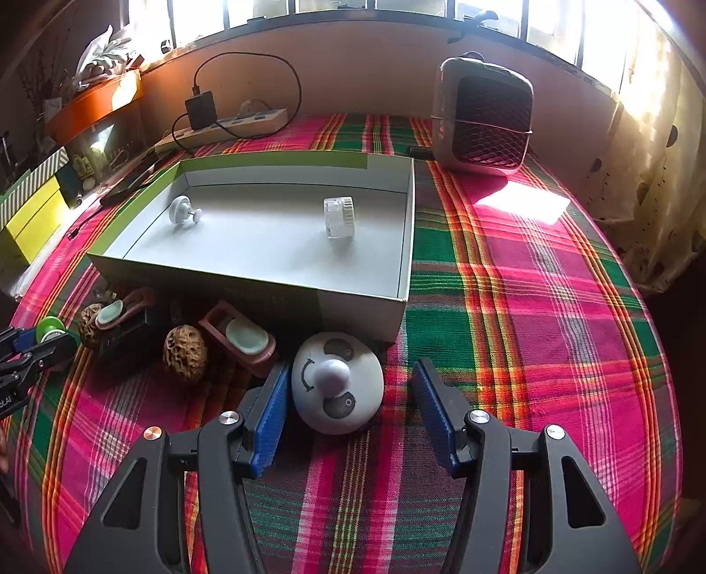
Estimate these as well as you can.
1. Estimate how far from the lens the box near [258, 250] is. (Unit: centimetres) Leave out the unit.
17.9
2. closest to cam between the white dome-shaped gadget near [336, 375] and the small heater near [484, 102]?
white dome-shaped gadget
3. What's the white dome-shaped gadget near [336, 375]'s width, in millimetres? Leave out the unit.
38
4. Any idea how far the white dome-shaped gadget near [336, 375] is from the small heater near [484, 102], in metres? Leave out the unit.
0.272
